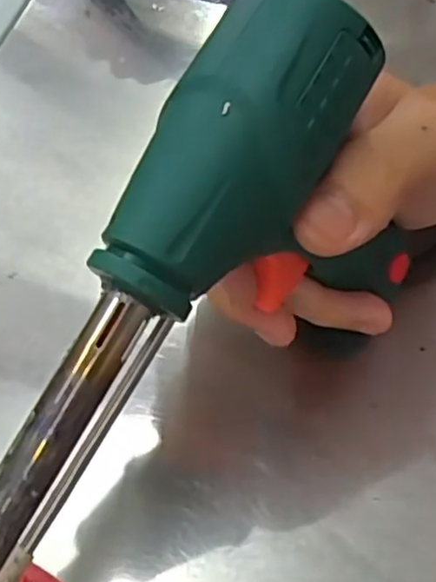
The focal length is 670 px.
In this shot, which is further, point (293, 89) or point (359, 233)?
point (359, 233)

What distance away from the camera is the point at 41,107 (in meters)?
0.342

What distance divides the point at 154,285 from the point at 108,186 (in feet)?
0.549

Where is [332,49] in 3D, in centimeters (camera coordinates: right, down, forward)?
(2.7, -5.7, 15.5)

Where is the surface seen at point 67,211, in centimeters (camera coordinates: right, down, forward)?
(-6.7, -3.5, 29.2)

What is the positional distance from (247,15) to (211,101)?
0.087 feet

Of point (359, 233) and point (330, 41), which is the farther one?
point (359, 233)

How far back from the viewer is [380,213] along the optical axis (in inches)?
7.04

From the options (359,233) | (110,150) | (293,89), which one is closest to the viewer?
(293,89)

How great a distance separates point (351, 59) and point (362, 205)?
1.51 inches

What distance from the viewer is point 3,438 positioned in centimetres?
22.7

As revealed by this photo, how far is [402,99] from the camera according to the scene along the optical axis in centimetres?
20.3

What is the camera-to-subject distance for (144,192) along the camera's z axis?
0.151 meters

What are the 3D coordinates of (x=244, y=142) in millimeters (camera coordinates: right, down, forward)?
(6, -34, 149)

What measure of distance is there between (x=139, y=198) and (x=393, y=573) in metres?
0.372

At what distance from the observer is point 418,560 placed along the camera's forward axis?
44.6 cm

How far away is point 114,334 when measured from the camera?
5.97 inches

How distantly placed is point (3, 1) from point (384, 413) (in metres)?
0.355

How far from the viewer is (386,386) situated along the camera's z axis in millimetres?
277

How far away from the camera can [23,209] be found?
0.290 m

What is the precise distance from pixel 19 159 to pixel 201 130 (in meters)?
0.190

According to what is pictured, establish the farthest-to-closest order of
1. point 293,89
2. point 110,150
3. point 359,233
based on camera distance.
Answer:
point 110,150, point 359,233, point 293,89
